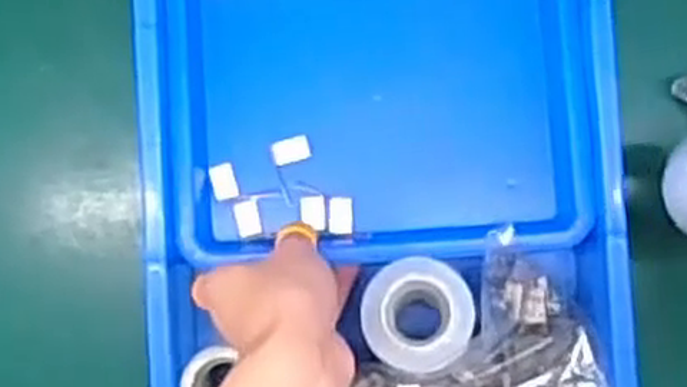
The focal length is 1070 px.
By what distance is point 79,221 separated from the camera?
610 millimetres

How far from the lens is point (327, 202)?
57.0 centimetres

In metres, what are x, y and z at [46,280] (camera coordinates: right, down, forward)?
(-0.167, 0.049, 0.608)

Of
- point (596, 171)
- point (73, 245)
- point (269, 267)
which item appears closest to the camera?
point (269, 267)

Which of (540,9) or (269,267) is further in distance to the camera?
(540,9)

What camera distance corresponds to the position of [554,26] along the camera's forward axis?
1.860ft

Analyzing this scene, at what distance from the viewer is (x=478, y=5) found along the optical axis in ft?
1.922

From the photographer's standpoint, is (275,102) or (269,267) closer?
(269,267)

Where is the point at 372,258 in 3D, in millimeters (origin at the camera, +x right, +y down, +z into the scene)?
(16, 34, 567)

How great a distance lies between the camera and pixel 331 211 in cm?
56.9

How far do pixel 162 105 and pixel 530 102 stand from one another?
7.81 inches

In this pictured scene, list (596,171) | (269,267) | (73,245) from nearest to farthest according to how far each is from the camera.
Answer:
(269,267)
(596,171)
(73,245)

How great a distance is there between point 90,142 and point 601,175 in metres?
0.287

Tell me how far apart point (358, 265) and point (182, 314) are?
95 millimetres

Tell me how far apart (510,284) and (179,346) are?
0.171 meters

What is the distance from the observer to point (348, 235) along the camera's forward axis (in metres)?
0.569

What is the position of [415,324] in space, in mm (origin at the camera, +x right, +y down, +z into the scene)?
(39, 71, 582)

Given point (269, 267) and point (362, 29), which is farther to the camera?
point (362, 29)

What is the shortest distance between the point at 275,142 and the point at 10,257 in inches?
6.55

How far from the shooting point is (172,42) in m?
0.558

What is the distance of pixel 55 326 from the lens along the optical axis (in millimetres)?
606

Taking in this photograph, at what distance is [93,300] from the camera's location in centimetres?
60.7

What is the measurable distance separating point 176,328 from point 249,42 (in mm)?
158
